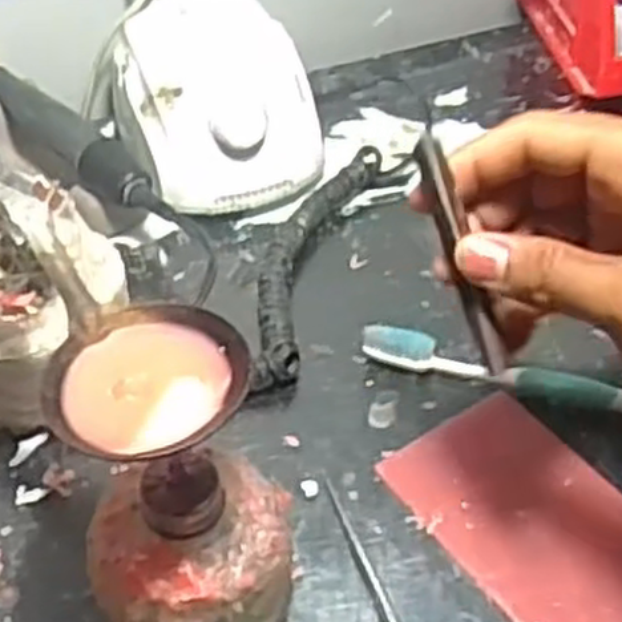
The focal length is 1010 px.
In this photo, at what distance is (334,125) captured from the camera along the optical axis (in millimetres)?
636

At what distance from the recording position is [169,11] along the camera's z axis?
0.582 metres

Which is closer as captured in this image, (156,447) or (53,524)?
(156,447)

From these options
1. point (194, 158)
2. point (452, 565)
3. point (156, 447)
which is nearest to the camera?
point (156, 447)

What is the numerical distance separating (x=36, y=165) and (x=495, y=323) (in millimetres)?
336

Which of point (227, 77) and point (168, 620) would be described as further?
point (227, 77)

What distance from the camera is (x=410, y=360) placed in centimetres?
48.3

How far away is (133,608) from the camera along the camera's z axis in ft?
1.195

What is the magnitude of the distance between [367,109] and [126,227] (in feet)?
0.588

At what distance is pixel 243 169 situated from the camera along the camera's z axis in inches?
21.75

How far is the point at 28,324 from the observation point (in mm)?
424

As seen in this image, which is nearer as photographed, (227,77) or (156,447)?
(156,447)

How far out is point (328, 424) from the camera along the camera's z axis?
0.469 metres

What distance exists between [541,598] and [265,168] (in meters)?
0.267

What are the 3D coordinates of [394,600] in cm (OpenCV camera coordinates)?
(3.2, 11.1, 40.8)

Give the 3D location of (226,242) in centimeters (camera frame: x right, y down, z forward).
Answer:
(-4.7, -3.9, 56.0)

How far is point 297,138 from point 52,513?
24.2cm

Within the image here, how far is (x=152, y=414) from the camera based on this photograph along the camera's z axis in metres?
0.349

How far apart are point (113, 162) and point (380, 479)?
0.734ft

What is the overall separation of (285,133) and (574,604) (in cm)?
28.4

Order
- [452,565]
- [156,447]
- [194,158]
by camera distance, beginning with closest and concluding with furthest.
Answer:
[156,447] < [452,565] < [194,158]

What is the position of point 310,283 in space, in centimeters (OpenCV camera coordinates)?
(-0.1, -1.5, 53.8)

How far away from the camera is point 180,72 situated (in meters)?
0.548
